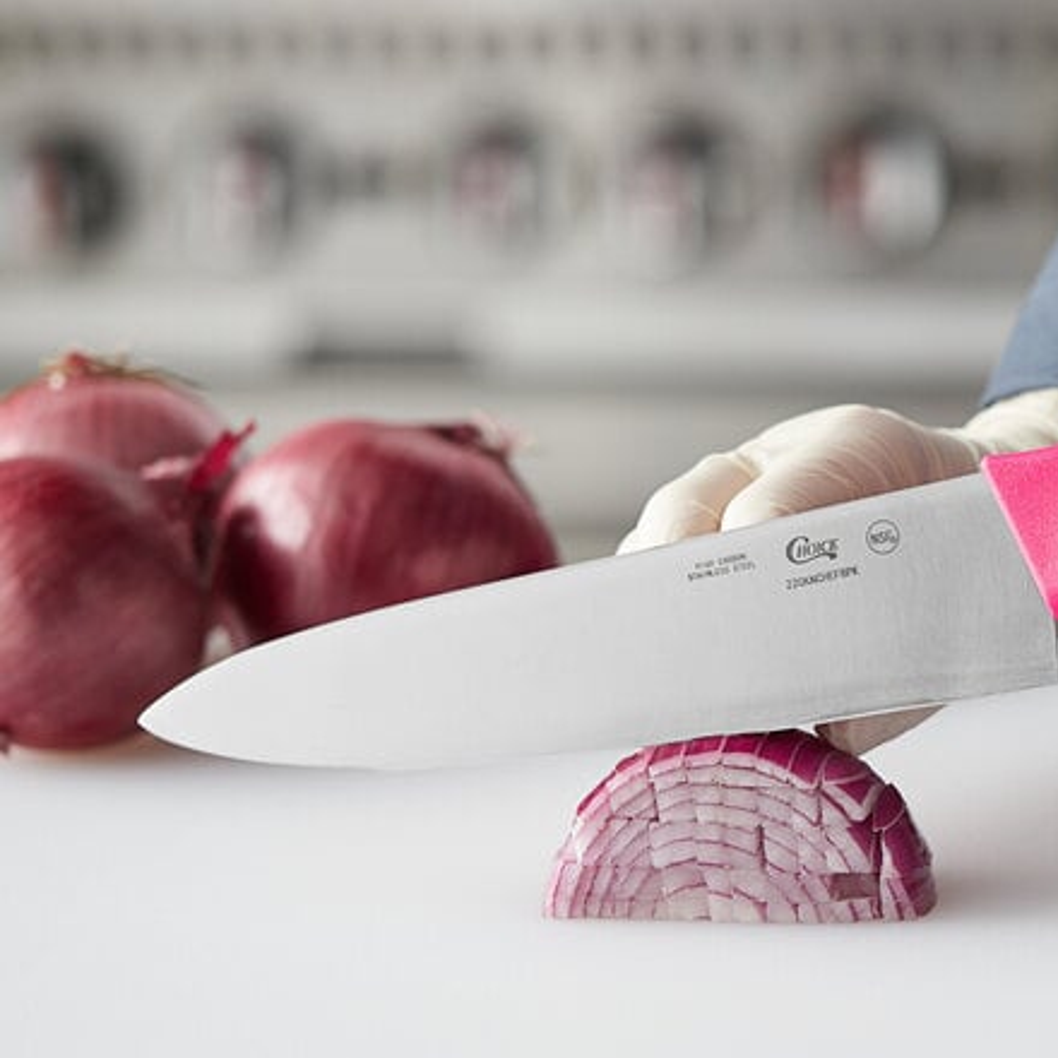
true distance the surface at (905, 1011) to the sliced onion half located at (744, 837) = 76 mm
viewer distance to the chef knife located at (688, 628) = 926 mm
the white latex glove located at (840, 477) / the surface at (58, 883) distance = 234 mm
